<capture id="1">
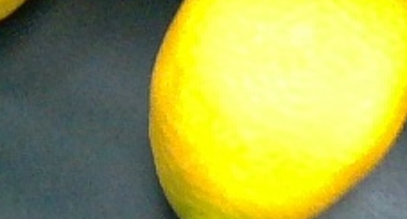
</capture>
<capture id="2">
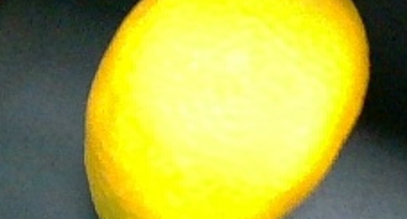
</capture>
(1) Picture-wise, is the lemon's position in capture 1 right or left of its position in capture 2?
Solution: right
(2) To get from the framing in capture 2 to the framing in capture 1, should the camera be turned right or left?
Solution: left
